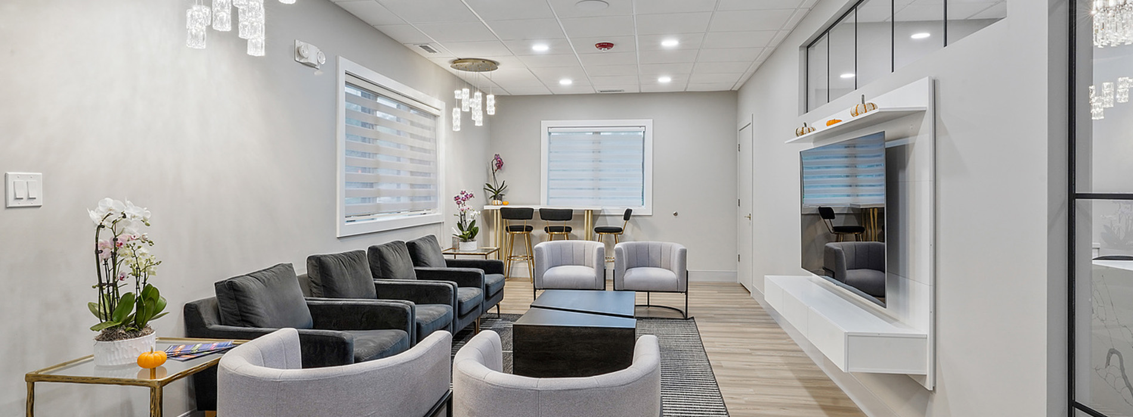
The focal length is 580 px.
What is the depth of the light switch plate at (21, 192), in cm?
210.4
